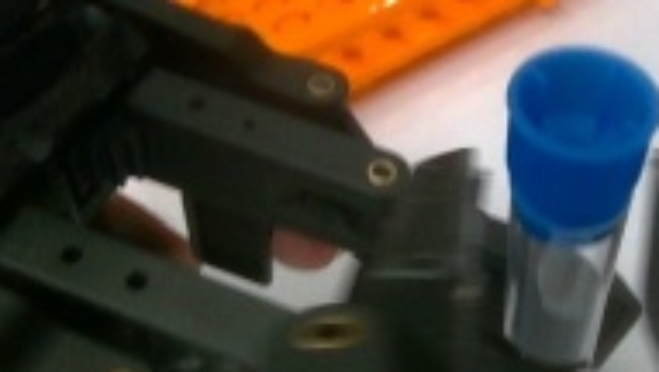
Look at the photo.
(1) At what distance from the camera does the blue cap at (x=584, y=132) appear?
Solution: 7 cm
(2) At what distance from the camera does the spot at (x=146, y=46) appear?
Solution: 14 cm
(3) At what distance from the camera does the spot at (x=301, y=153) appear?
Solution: 13 cm
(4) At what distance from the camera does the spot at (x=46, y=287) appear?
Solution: 11 cm
